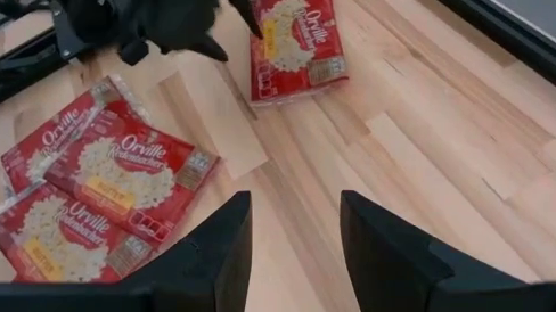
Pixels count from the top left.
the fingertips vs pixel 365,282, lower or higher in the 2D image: higher
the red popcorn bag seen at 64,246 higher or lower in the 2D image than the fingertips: lower
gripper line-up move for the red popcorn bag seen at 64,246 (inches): 8.1 left, 6.5 down
